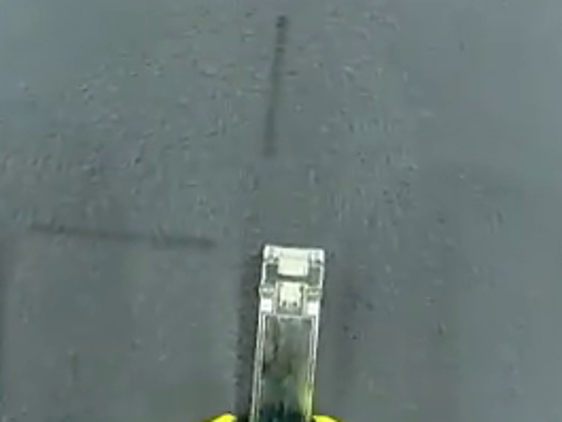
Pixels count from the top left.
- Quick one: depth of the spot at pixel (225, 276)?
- 112 millimetres
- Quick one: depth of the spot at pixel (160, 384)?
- 106 millimetres
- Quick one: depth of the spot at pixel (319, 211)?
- 116 millimetres
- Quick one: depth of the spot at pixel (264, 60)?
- 123 millimetres
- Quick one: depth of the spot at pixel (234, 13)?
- 126 millimetres
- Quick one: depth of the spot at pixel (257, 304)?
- 111 millimetres
